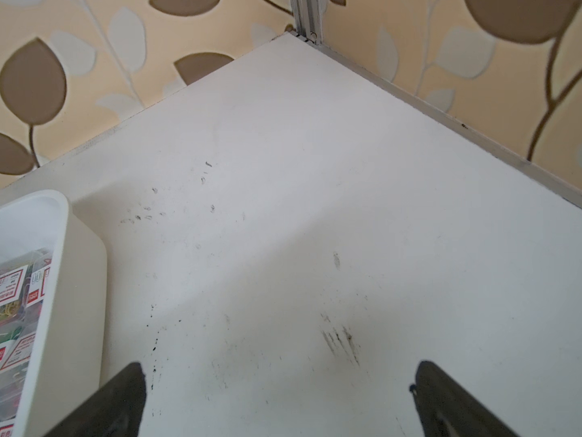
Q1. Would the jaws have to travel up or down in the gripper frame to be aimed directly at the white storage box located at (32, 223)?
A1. It's down in the gripper's frame.

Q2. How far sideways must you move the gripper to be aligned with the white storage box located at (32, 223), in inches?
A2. About 9.9 in left, I think.

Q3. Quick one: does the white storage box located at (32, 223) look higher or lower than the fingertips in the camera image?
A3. In the camera image, the white storage box located at (32, 223) appears higher than the fingertips.

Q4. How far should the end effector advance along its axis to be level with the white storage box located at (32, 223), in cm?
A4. I'd say 18.4 cm.

